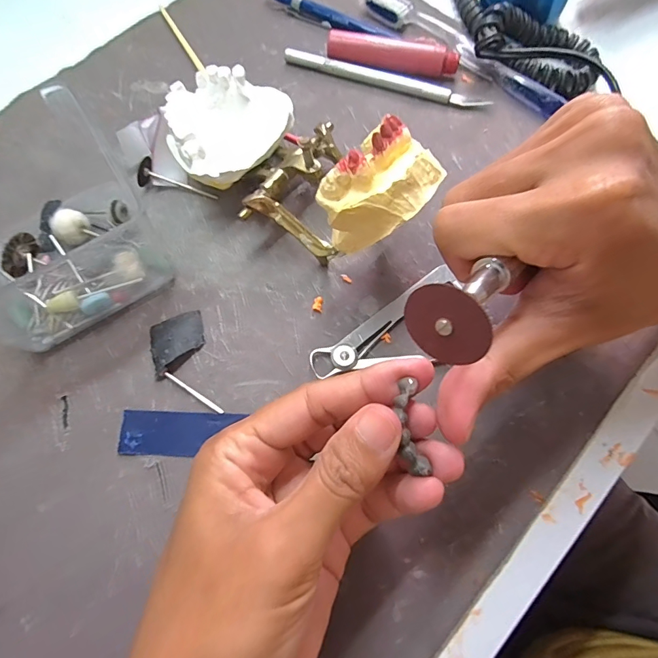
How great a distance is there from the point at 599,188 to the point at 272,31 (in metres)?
0.282

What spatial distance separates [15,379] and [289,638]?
18.7 cm

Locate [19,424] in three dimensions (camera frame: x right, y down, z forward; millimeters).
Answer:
(-152, 47, 205)

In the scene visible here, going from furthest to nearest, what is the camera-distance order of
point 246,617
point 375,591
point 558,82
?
point 558,82, point 375,591, point 246,617

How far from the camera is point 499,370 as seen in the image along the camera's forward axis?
0.141 meters

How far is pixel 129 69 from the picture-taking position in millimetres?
288

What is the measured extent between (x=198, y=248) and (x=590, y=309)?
7.66 inches

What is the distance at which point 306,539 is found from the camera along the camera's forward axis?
12.3 cm

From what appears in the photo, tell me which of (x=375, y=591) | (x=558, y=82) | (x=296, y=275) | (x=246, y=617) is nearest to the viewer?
(x=246, y=617)

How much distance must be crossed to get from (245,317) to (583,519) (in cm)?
19.1

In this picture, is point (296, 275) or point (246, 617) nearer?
point (246, 617)

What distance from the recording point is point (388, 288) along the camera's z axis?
229 mm

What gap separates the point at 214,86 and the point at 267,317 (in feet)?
0.444

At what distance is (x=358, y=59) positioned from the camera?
28.0cm

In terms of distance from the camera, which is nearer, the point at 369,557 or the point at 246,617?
the point at 246,617

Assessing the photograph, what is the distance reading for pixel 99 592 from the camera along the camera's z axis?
0.181 meters

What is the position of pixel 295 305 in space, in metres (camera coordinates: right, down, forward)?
(-0.018, -0.013, 0.226)

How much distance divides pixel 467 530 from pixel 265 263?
0.553 ft

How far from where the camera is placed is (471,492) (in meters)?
0.194

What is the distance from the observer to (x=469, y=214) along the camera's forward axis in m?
0.139

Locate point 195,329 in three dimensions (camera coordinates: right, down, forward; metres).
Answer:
(-0.070, 0.000, 0.219)

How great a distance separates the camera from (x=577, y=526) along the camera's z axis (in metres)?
0.191

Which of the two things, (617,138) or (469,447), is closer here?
(617,138)
